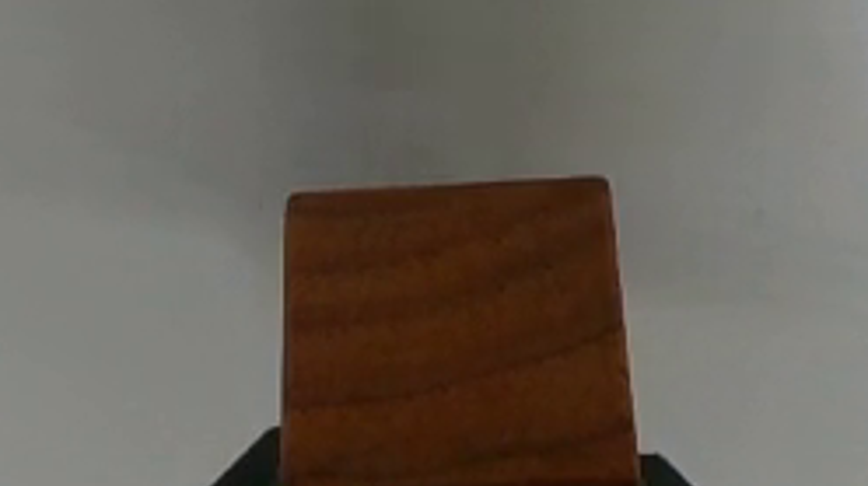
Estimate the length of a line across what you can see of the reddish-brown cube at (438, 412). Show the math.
Physical size ≈ 3.0 cm
Endpoints: (281, 421), (631, 402)
Size in the image = sqrt((631 - 281)^2 + (421 - 402)^2) = 351 px
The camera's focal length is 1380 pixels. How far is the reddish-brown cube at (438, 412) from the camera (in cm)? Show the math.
Distance from the camera = focal length * physical size / size in the image = 1380 * 3.0 / 351 = 11.8 cm
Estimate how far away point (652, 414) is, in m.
0.20
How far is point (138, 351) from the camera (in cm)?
21.1
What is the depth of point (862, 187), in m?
0.17
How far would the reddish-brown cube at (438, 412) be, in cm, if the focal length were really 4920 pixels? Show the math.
Distance from the camera = focal length * physical size / size in the image = 4920 * 3.0 / 351 = 42.1 cm
